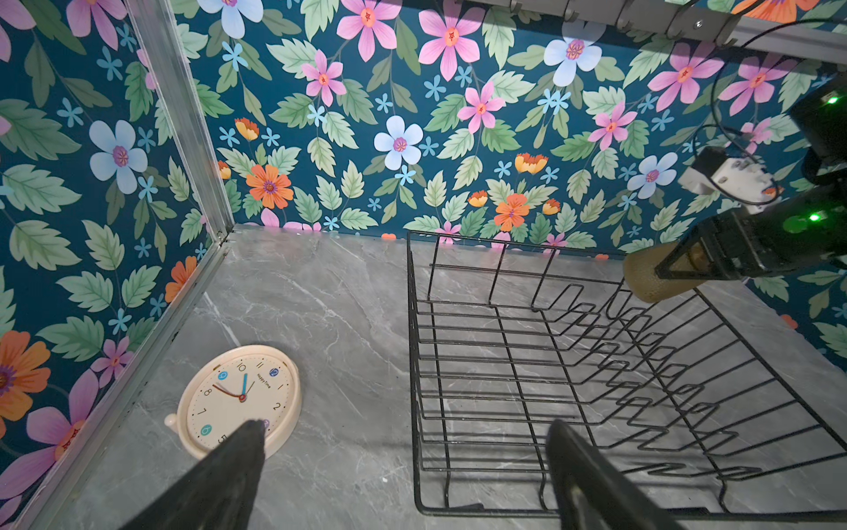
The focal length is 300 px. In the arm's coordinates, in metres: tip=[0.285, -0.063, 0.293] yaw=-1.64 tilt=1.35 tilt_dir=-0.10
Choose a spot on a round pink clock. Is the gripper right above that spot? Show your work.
Round pink clock: at (238, 399)
Going straight down, the gripper lands: below the picture
Error right in the picture ≈ -0.157 m
Error up in the picture ≈ 0.133 m
Picture right, in the arm's axes = (cos(yaw), sin(yaw)) = (cos(-1.64), sin(-1.64)) = (-0.069, -0.998)
Picture up, in the arm's axes = (-sin(yaw), cos(yaw)) = (0.998, -0.069)
Move = error right · picture right + error up · picture up = -0.157 · (-0.069, -0.998) + 0.133 · (0.998, -0.069) = (0.144, 0.148) m
New position = tip + move = (0.285, -0.063) + (0.144, 0.148) = (0.429, 0.085) m
Distance to move = √(0.144² + 0.148²) = 0.206 m
Lined up (within 0.02 m)? 0.206 ≥ 0.02, so no
